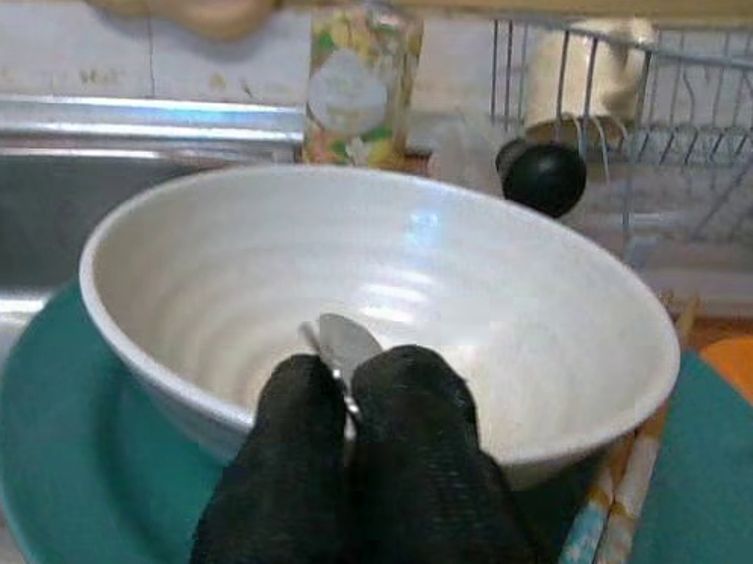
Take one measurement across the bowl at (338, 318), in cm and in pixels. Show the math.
Real size ≈ 14.9 cm
Endpoints: (82, 295), (678, 350)
Apparent size = √((678 − 82)² + (350 − 295)²) = 599 px
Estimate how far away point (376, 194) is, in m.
0.239
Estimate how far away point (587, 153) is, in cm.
45.8
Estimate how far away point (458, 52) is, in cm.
54.6
